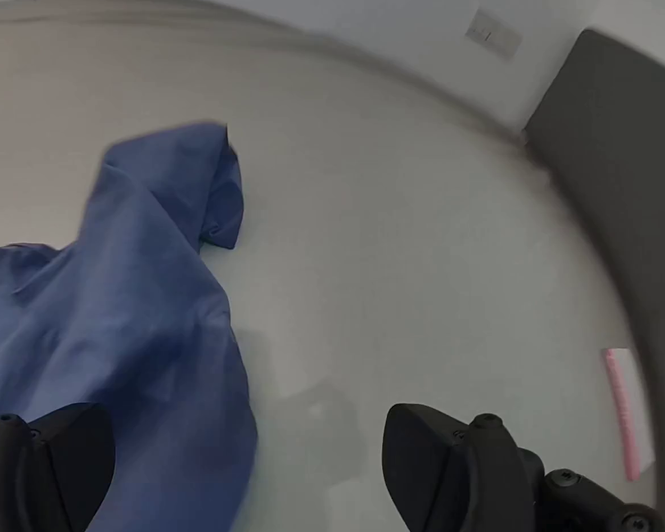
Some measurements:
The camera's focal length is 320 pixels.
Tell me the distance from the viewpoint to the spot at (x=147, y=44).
0.39 m

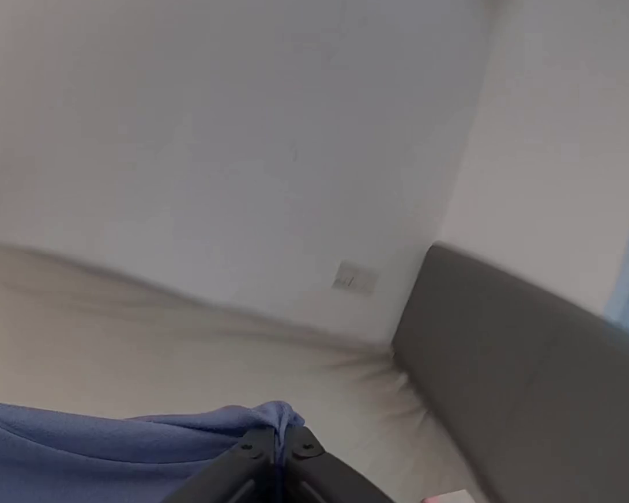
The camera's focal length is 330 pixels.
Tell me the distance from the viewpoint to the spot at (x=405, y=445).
0.75 m

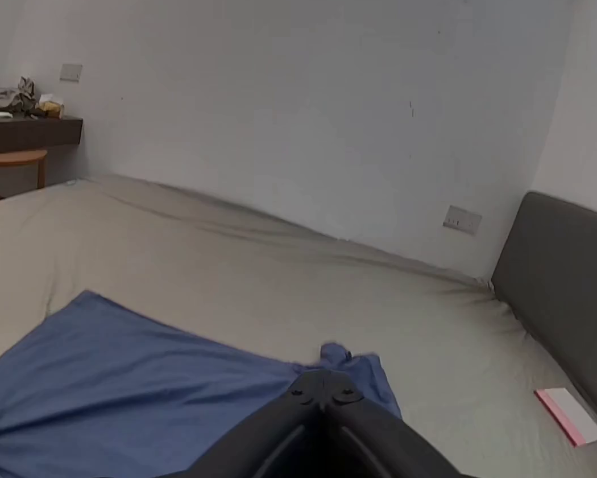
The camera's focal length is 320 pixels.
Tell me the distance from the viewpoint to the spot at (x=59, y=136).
1.31 m

